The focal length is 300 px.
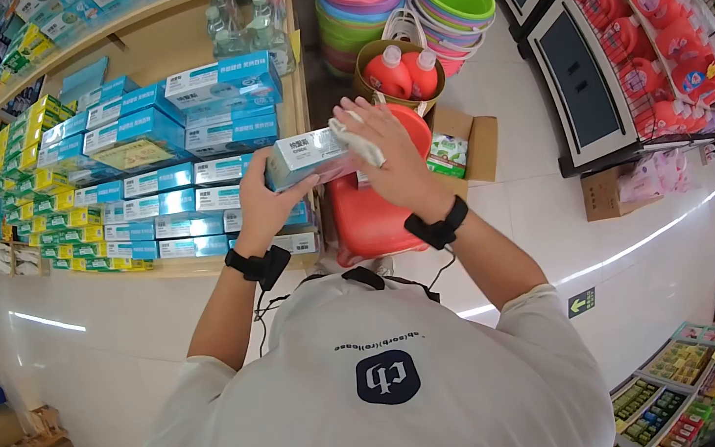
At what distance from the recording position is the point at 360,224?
90.5cm

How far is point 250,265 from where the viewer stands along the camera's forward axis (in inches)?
15.65

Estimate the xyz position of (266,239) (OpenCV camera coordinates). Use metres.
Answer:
(-0.122, 0.023, 0.393)

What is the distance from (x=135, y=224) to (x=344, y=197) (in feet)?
1.981

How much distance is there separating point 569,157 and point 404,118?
4.455 feet

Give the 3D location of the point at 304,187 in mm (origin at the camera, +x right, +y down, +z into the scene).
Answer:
(-70, -49, 396)

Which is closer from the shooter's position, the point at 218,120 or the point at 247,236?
the point at 247,236

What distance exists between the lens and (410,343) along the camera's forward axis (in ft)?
0.998

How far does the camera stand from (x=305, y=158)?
34.5 centimetres

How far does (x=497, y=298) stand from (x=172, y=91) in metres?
0.611

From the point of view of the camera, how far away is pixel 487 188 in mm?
1751

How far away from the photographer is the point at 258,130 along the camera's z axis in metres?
0.500

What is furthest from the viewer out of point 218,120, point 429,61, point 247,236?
point 429,61

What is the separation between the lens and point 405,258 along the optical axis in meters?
1.467

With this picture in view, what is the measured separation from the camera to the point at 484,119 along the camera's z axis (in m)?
1.236

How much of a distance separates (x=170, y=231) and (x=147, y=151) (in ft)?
0.803

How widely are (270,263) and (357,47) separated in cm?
104.0

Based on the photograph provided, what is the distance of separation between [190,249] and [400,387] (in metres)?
0.576

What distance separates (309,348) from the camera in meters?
0.324

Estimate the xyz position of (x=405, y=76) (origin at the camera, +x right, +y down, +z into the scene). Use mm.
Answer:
(183, -514, 968)

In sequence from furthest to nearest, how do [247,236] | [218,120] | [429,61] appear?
[429,61]
[218,120]
[247,236]
